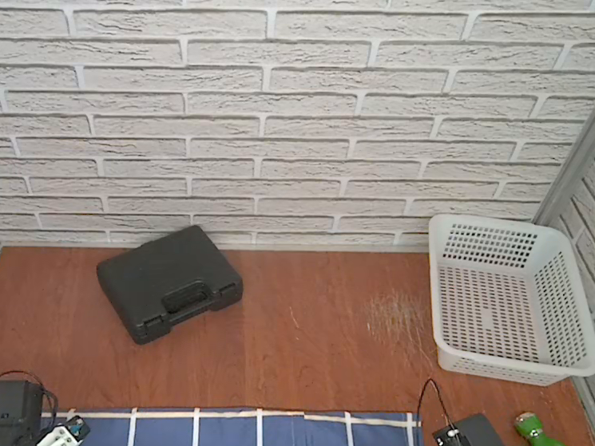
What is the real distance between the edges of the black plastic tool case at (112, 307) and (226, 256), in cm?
24.8
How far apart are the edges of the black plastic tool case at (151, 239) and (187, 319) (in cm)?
19.4
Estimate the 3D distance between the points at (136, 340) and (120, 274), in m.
0.15
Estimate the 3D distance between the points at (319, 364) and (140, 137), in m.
0.53
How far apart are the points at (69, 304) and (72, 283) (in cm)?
5.1
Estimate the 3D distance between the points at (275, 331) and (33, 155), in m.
0.57
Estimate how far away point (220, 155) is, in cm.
109.5
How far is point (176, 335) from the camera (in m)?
1.09
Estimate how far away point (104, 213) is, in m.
1.21
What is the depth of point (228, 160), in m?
1.11
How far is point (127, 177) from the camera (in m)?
1.14
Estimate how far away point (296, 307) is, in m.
1.14
